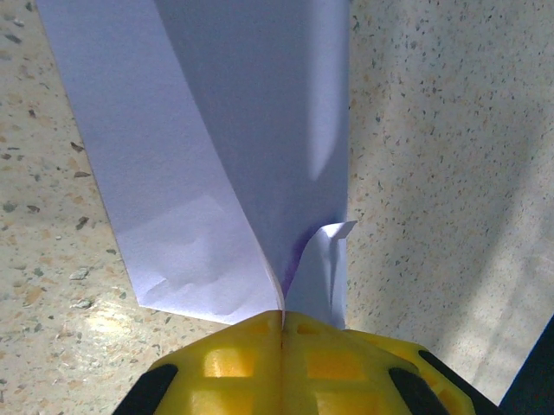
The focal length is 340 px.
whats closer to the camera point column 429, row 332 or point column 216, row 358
point column 216, row 358

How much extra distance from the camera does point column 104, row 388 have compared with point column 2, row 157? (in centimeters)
3.7

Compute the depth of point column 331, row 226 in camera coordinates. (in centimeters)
15.0

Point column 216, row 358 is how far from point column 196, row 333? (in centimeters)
6.8

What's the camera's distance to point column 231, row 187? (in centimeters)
11.6

